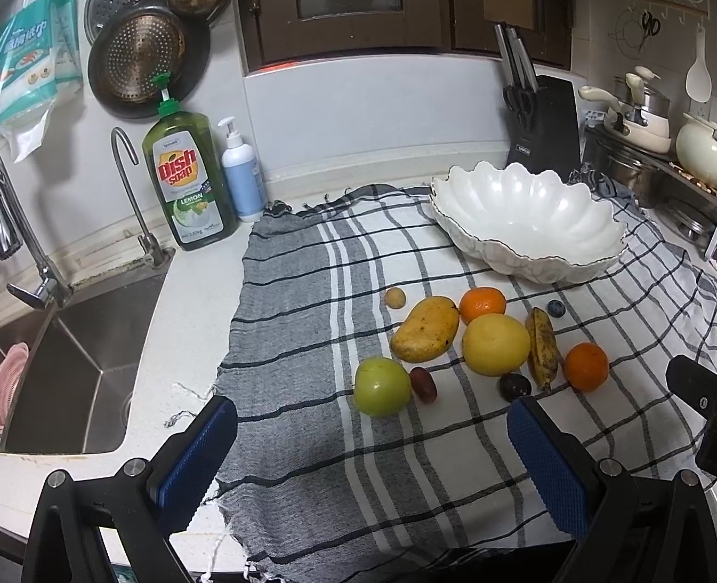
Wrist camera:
The depth of the big yellow citrus located at x=496, y=344 is 248 millimetres.
Between the checked cloth located at x=323, y=449 and the knife block located at x=544, y=124, the one more in the foreground is the checked cloth.
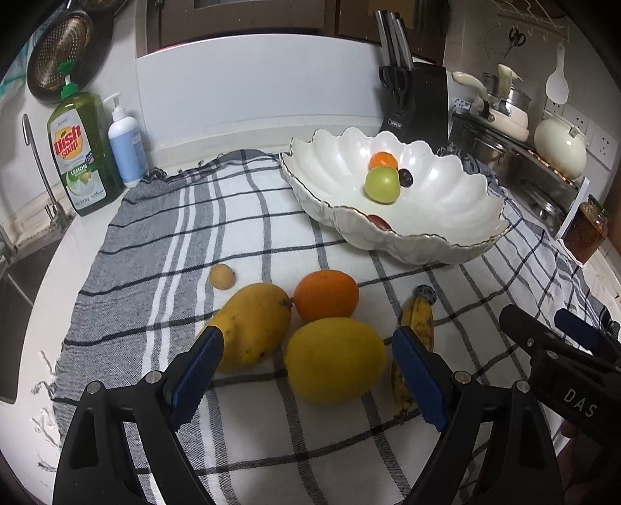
The depth of the lemon located at x=335, y=359 is 117 millimetres.
Between the pump bottle located at x=126, y=145 and the mango located at x=254, y=326, the one more in the foreground is the mango.
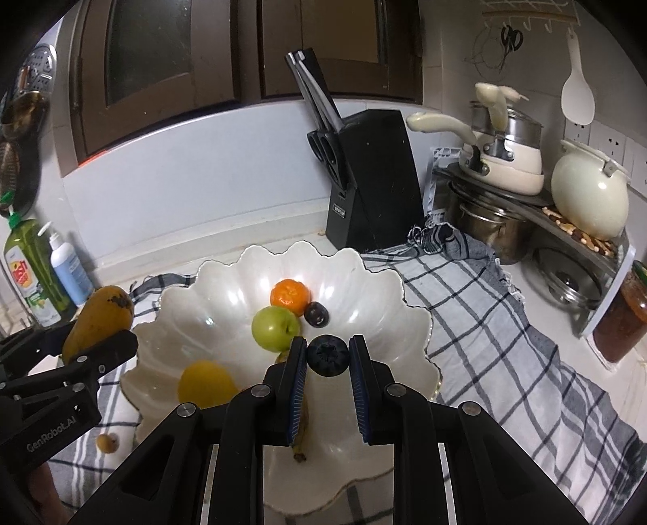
The depth of the lemon located at x=206, y=384 is 172 millimetres.
Between the small dark blueberry located at x=328, y=355 and pixel x=360, y=363, the one more in the foreground is pixel x=360, y=363.
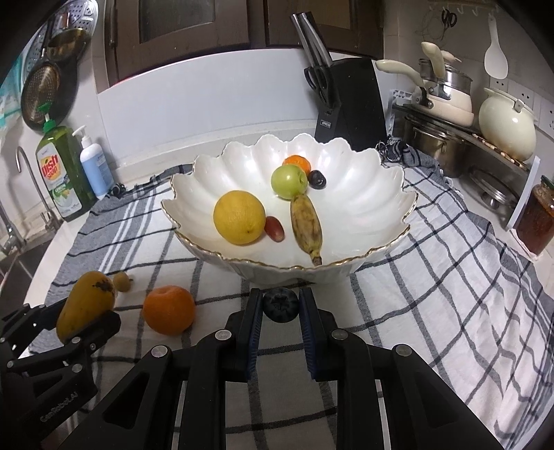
The depth of the green apple located at x=289, y=181 is 267 millimetres.
Between the black knife block located at x=350, y=100 and the dark blueberry located at x=280, y=305, the one more in the foreground is the dark blueberry.
